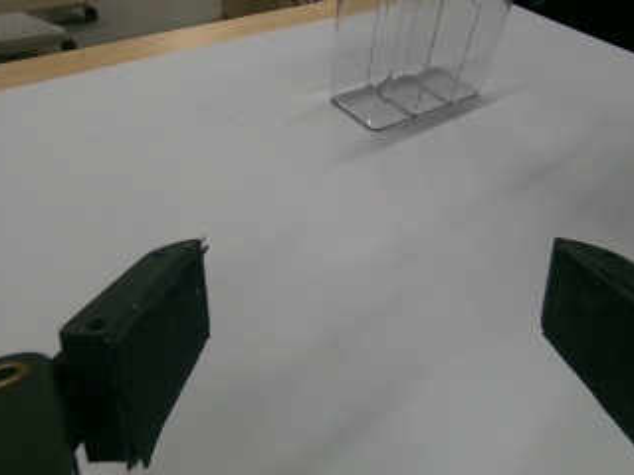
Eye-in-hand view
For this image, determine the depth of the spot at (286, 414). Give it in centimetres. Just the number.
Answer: 17.7
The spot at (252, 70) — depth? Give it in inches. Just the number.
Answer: 15.0
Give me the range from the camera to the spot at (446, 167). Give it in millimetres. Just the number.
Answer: 298
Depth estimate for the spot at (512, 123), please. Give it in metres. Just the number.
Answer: 0.344
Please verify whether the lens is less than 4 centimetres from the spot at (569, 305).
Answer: No.
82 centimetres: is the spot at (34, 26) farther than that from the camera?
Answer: Yes.
